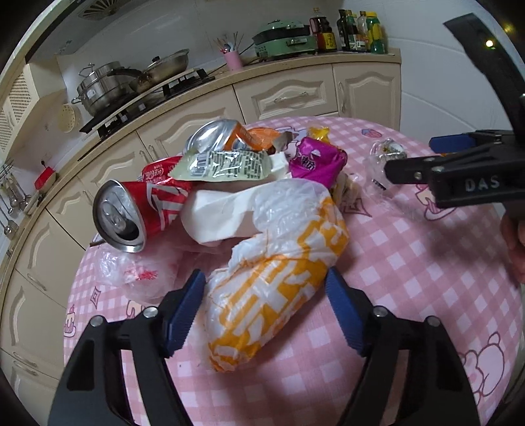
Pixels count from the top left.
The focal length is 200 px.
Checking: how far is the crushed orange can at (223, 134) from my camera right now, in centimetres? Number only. 16.0
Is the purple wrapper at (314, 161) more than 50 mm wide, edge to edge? No.
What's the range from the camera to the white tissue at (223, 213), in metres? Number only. 0.133
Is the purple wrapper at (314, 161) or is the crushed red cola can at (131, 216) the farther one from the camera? purple wrapper
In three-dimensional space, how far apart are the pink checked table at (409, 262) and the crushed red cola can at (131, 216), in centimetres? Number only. 19.3
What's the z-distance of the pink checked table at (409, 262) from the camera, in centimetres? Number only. 11.7
